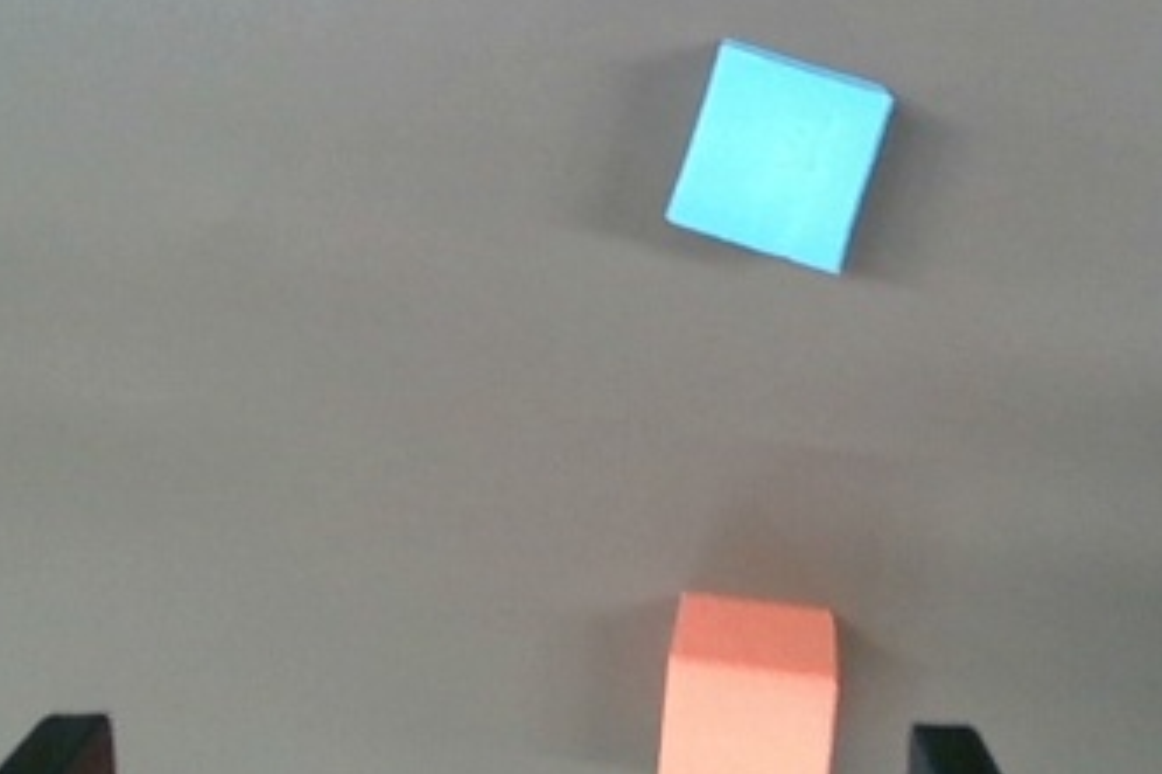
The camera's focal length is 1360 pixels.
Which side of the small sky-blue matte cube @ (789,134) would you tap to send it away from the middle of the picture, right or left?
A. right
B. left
B
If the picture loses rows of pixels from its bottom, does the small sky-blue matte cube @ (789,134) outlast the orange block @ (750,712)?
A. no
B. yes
B
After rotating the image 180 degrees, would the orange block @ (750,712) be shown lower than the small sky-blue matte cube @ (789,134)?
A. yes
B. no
B
